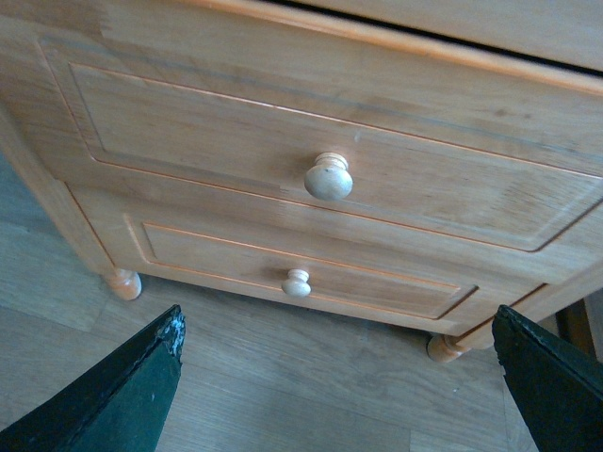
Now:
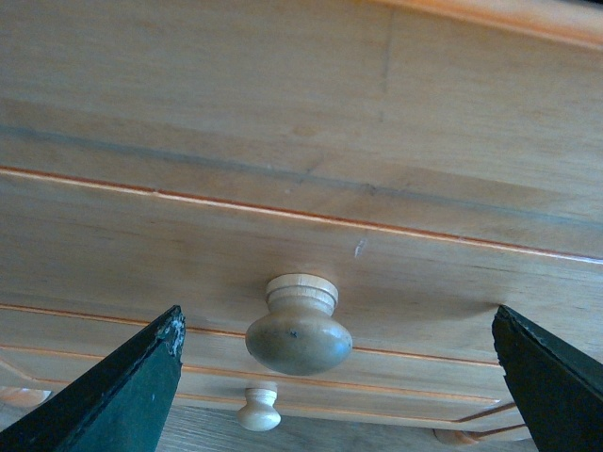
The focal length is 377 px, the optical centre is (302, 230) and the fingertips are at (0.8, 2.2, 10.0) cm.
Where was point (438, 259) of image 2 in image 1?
[391, 144]
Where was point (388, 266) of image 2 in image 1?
[370, 148]
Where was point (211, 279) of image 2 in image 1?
[288, 155]
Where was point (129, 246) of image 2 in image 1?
[258, 132]
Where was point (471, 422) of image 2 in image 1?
[446, 319]
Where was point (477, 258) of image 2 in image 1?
[408, 143]
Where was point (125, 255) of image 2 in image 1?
[254, 138]
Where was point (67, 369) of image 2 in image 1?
[175, 247]
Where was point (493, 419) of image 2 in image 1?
[461, 314]
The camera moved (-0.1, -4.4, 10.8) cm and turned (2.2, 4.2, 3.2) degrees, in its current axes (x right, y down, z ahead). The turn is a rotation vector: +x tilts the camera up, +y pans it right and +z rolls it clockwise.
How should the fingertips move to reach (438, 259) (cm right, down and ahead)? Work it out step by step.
Same point in image 1: (391, 144)
Lens distortion: small
Without the rotation = (391, 144) rotated by (-2.2, -4.2, -3.2) degrees = (357, 156)
Shift in y = 156 - 259 = -103 px
Pixels from centre = 156 - 230 = -74 px
Depth = (focal length · move down - pixels from centre · move ahead) / shift = (377 · (-4.4) - (-74) · 10.8) / (-103) = (-1658.8 - (-799.2)) / (-103) = -859.6 / (-103) = 8.3 cm
Right of the camera = (x - centre x) · depth / focal length = (438 - 302) · 8.3 / 377 = 3.0 cm
Down from the camera = (y - centre y) · depth / focal length = (259 - 230) · 8.3 / 377 = 0.6 cm
Offset = (right, down, depth) - fingertips = (3.0, 0.6, 8.3) - (0.8, 2.2, 10.0) = (2.2, -1.6, -1.7) cm
Would the fingertips close on that exact spot? no
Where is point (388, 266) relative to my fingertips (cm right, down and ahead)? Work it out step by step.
Same point in image 1: (370, 148)
Lens distortion: small
Without the rotation = (370, 148) rotated by (-2.2, -4.2, -3.2) degrees = (337, 161)
Shift in y = 161 - 266 = -105 px
Pixels from centre = 161 - 230 = -69 px
Depth = (focal length · move down - pixels from centre · move ahead) / shift = (377 · (-4.4) - (-69) · 10.8) / (-105) = (-1658.8 - (-745.2)) / (-105) = -913.6 / (-105) = 8.7 cm
Right of the camera = (x - centre x) · depth / focal length = (388 - 302) · 8.7 / 377 = 2.0 cm
Down from the camera = (y - centre y) · depth / focal length = (266 - 230) · 8.7 / 377 = 0.8 cm
Offset = (right, down, depth) - fingertips = (2.0, 0.8, 8.7) - (0.8, 2.2, 10.0) = (1.2, -1.4, -1.3) cm
Would the fingertips close on that exact spot? no
